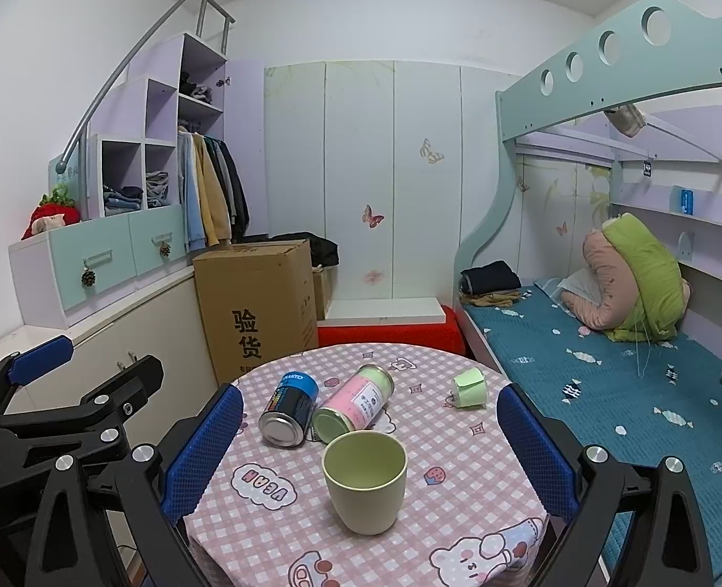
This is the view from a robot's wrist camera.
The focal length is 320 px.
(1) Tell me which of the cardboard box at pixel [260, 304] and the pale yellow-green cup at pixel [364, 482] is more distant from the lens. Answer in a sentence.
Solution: I'd go with the cardboard box.
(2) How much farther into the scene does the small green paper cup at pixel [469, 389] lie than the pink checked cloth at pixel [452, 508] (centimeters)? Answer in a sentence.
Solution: My estimate is 16 centimeters.
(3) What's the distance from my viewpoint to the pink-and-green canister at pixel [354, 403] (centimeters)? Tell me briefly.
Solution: Close to 42 centimeters.
